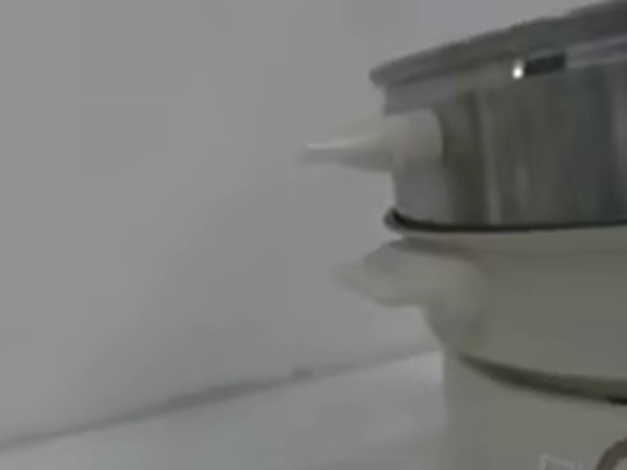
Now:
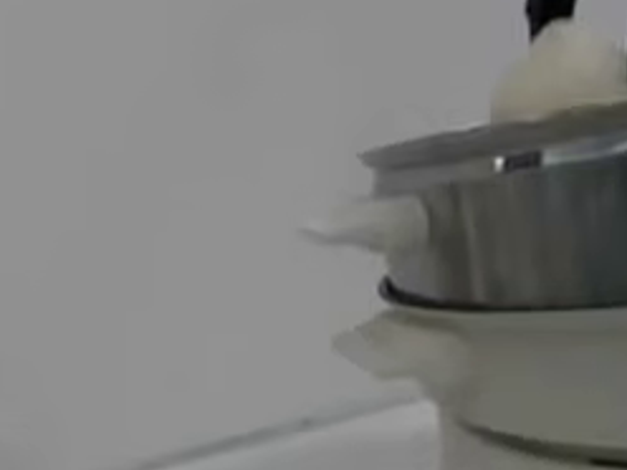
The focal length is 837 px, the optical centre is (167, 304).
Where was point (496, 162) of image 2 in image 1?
[515, 70]
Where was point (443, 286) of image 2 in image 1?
[455, 208]
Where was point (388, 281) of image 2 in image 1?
[395, 212]
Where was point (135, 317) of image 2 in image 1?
[127, 259]
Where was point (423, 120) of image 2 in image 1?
hidden
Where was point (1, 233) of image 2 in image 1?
out of view
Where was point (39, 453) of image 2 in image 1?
[25, 398]
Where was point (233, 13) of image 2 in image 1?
out of view
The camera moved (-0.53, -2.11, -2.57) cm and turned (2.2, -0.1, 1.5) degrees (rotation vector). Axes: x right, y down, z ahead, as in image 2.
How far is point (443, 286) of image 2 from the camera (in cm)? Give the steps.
In image 1: (455, 208)
Lens distortion: small
Corrected for the turn = (455, 208) rotated by (-2.2, 0.1, -1.5) degrees = (453, 233)
Disparity in y = 233 - 286 = -53 px
Pixels from centre = 233 - 304 = -71 px
Depth = (focal length * move down - pixels from centre * move ahead) / disparity = (837 * (-2.11) - (-71) * (-2.57)) / (-53) = (-1766.07 - 182.47) / (-53) = -1948.54 / (-53) = 36.8 cm
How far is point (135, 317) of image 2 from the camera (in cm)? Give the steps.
In image 1: (127, 259)
Lens distortion: small
Corrected for the turn = (127, 259) rotated by (-2.2, 0.1, -1.5) degrees = (128, 292)
Disparity in y = 292 - 317 = -25 px
Pixels from centre = 292 - 304 = -12 px
Depth = (focal length * move down - pixels from centre * move ahead) / disparity = (837 * (-2.11) - (-12) * (-2.57)) / (-25) = (-1766.07 - 30.84) / (-25) = -1796.91 / (-25) = 71.9 cm
